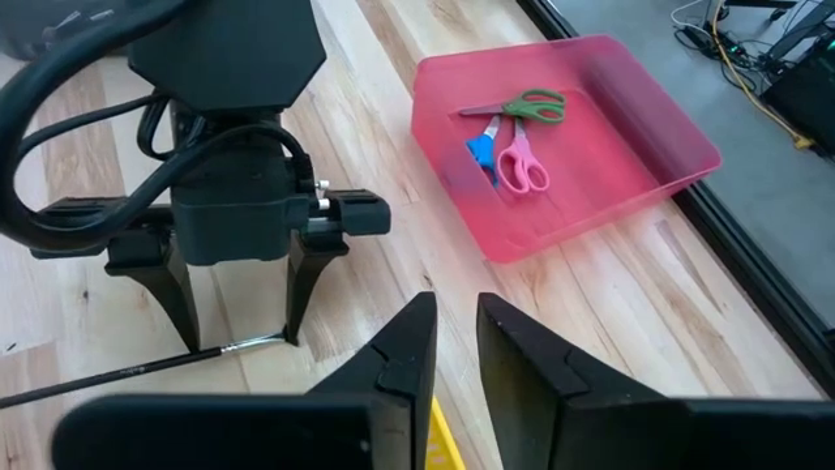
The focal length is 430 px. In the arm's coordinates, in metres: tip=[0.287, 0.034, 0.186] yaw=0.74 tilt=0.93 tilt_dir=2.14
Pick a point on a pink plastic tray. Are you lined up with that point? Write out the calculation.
Pink plastic tray: at (628, 150)
Where the gripper would land if lowered straight down: (365, 422)
Error right in the picture: about 0.276 m
Error up in the picture: about 0.290 m
Picture right, in the arm's axes = (cos(yaw), sin(yaw)) = (cos(0.74), sin(0.74)) = (0.738, 0.674)
Picture up, in the arm's axes = (-sin(yaw), cos(yaw)) = (-0.674, 0.738)
Move = error right * picture right + error up * picture up = 0.276 * (0.738, 0.674) + 0.290 * (-0.674, 0.738) = (0.008, 0.400) m
Goal = tip + move = (0.287, 0.034) + (0.008, 0.400) = (0.295, 0.434) m
Length of the move = sqrt(0.008^2 + 0.400^2) = 0.400 m
Lined up (within 0.02 m)? 0.400 >= 0.02, so no
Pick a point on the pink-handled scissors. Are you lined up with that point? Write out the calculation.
Pink-handled scissors: at (523, 175)
Where the gripper would land if lowered straight down: (365, 422)
Error right in the picture: about 0.134 m
Error up in the picture: about 0.219 m
Picture right, in the arm's axes = (cos(yaw), sin(yaw)) = (cos(0.74), sin(0.74)) = (0.738, 0.674)
Picture up, in the arm's axes = (-sin(yaw), cos(yaw)) = (-0.674, 0.738)
Move = error right * picture right + error up * picture up = 0.134 * (0.738, 0.674) + 0.219 * (-0.674, 0.738) = (-0.049, 0.252) m
Goal = tip + move = (0.287, 0.034) + (-0.049, 0.252) = (0.238, 0.286) m
Length of the move = sqrt((-0.049)^2 + 0.252^2) = 0.257 m
Lined up (within 0.02 m)? 0.257 >= 0.02, so no
